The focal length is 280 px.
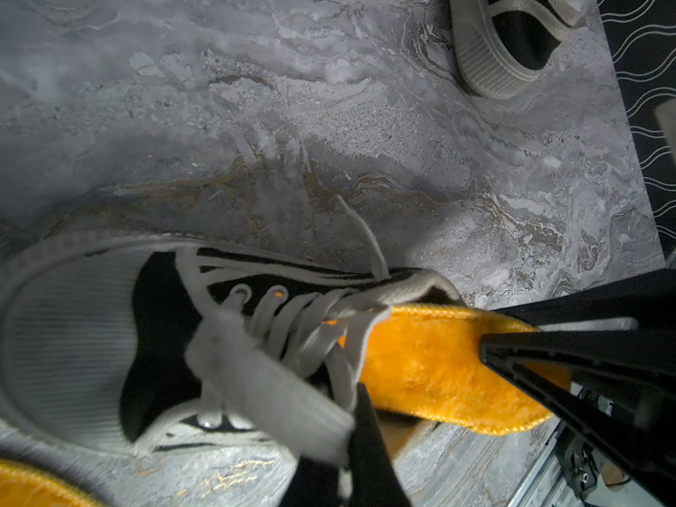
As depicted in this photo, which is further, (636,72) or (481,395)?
(636,72)

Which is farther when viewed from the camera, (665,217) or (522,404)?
(665,217)

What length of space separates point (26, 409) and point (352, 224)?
7.08 inches

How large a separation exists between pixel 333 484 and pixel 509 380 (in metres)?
0.121

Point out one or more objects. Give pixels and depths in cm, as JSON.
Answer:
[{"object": "collar", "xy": [435, 286], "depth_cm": 14.8}]

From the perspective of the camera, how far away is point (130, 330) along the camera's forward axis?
0.132 m

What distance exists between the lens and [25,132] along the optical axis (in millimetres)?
137

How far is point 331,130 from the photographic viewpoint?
0.650ft

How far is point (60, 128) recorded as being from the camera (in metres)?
0.141

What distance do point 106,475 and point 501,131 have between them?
374 mm

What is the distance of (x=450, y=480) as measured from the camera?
0.824ft

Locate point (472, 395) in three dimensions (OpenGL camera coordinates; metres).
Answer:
(0.070, -0.069, -0.148)

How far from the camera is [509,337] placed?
0.138 m

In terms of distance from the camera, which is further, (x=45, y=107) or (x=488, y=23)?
(x=488, y=23)

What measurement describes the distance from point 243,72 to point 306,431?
18.6 cm

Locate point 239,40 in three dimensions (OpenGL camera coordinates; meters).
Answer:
(-0.061, 0.124, -0.172)

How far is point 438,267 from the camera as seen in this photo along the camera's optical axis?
240 millimetres

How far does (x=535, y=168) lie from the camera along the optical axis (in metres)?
0.292
